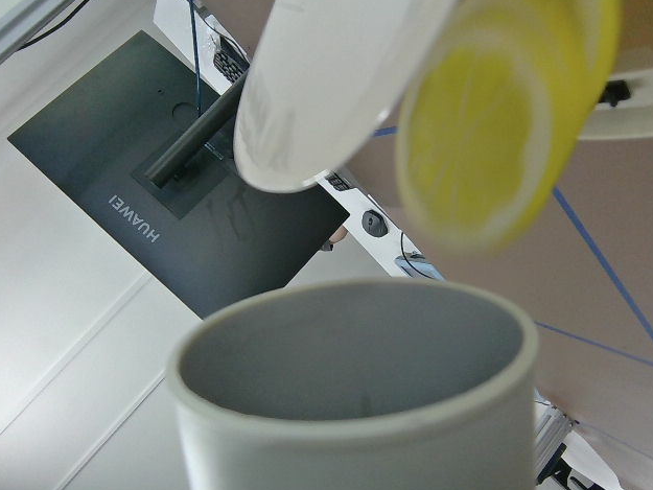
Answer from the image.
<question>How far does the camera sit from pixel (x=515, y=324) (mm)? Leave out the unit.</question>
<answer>148</answer>
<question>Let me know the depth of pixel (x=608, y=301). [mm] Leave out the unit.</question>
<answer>546</answer>
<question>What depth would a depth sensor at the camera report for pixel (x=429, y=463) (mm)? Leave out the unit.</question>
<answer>82</answer>
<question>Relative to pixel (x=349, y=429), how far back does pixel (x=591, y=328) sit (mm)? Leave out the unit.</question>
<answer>556</answer>
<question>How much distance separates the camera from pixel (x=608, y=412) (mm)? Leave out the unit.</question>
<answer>851</answer>
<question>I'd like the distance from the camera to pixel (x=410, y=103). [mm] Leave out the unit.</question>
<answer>184</answer>
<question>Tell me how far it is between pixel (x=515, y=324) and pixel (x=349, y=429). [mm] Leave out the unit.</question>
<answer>89</answer>
